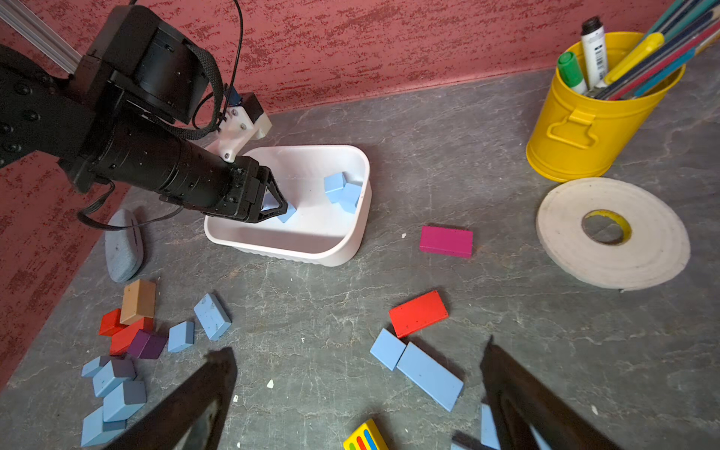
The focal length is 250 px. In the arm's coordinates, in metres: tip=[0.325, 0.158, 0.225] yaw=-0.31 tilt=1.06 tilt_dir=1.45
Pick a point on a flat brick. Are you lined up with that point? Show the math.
Flat brick: at (428, 375)
Spot straight below the gripper: (417, 382)
Offset right in the picture ≈ 0.011 m
Offset up in the picture ≈ 0.006 m
Picture right, in the arm's axes = (cos(yaw), sin(yaw)) = (cos(-0.31), sin(-0.31)) = (0.952, -0.305)
Picture up, in the arm's axes = (-sin(yaw), cos(yaw)) = (0.305, 0.952)
Move = offset right · picture right + offset up · picture up = 0.011 · (0.952, -0.305) + 0.006 · (0.305, 0.952) = (0.012, 0.002) m
Target = tip + move = (0.325, 0.158) + (0.012, 0.002) = (0.337, 0.160) m
Distance to move = √(0.012² + 0.002²) = 0.012 m
Lined up (within 0.02 m)? 0.012 < 0.02, so yes
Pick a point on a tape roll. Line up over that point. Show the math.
Tape roll: at (612, 233)
Spot straight below the gripper: (417, 382)
Offset right in the picture ≈ 0.224 m
Offset up in the picture ≈ 0.131 m
Picture right, in the arm's axes = (cos(yaw), sin(yaw)) = (cos(-0.31), sin(-0.31)) = (0.952, -0.305)
Picture up, in the arm's axes = (-sin(yaw), cos(yaw)) = (0.305, 0.952)
Move = offset right · picture right + offset up · picture up = 0.224 · (0.952, -0.305) + 0.131 · (0.305, 0.952) = (0.253, 0.056) m
Target = tip + move = (0.325, 0.158) + (0.253, 0.056) = (0.578, 0.214) m
Distance to move = √(0.253² + 0.056²) = 0.259 m
Lined up before the move (within 0.02 m)? 0.259 ≥ 0.02, so no
